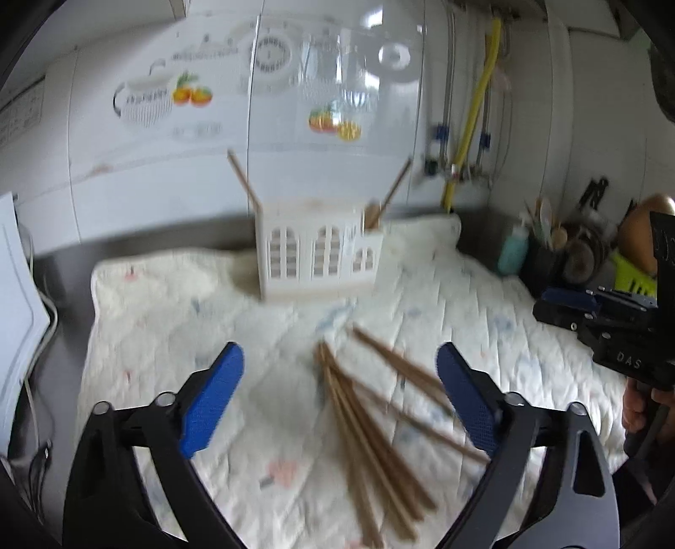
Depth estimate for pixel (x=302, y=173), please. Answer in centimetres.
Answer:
41.8
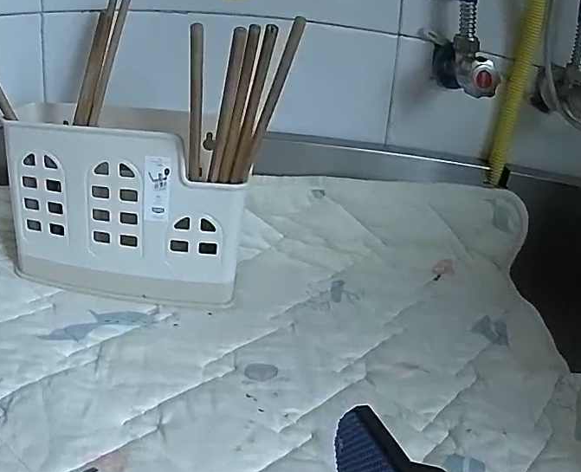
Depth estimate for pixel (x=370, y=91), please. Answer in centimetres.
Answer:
49.3
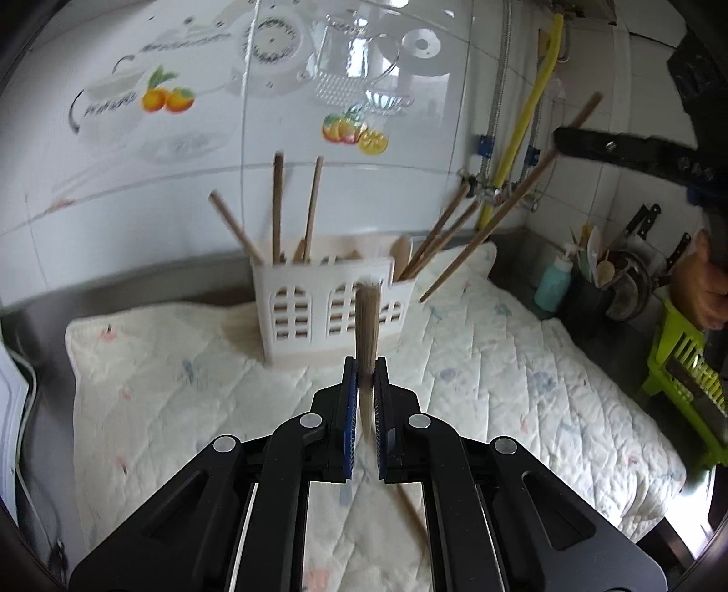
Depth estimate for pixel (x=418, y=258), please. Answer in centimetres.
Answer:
31.4
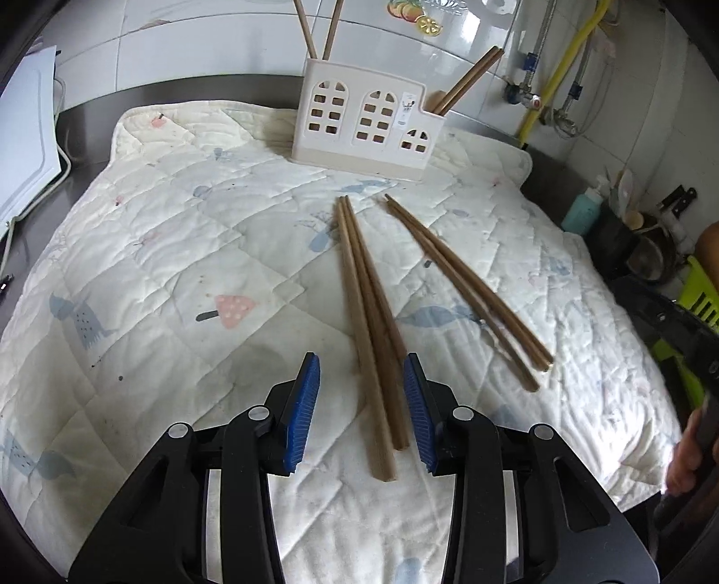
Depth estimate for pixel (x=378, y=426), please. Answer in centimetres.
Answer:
12.9
